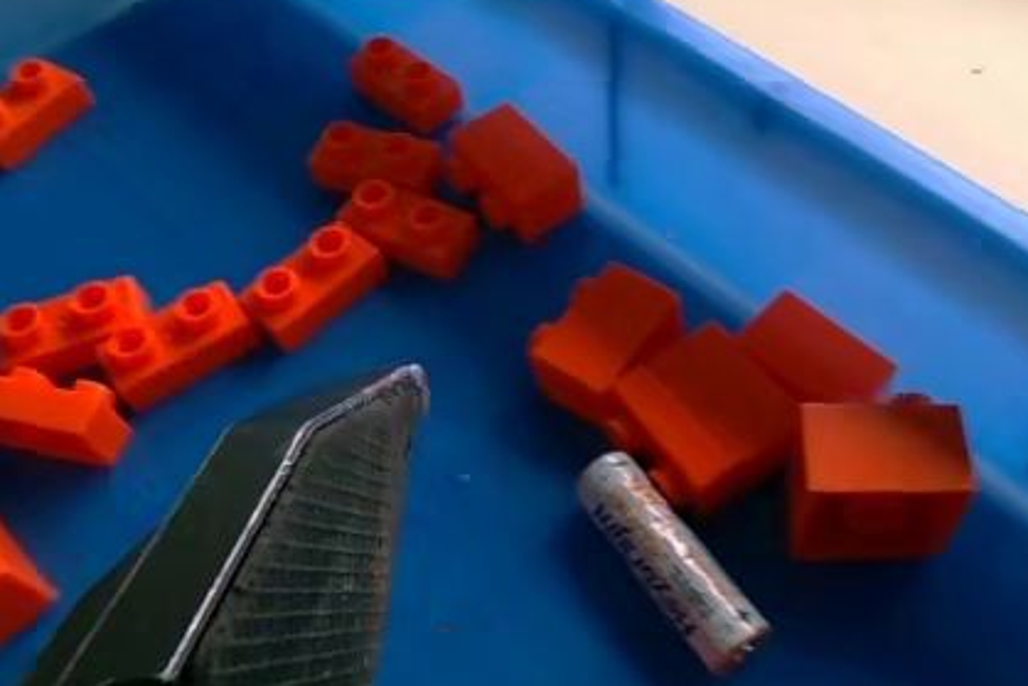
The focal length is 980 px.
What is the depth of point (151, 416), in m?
0.206
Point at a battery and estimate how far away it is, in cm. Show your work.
Location: (675, 566)
Endpoints: (590, 465), (746, 655)
Apparent size = sqrt((746 - 590)^2 + (655 - 465)^2) = 246 px
True size: about 4.5 cm
Distance from the camera = focal length * true size / apparent size = 980 * 4.5 / 246 = 17.9 cm
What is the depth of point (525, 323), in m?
0.222
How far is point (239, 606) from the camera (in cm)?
6.2
